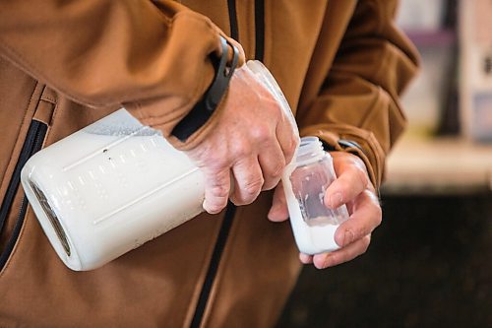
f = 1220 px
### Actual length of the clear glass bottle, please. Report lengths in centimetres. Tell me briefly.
About 10 cm.

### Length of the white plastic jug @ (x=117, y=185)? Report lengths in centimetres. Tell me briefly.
22 cm, roughly.

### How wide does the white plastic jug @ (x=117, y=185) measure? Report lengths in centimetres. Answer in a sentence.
I'd put it at 10 cm.

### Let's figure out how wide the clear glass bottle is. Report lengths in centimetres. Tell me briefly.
Probably around 5 cm.

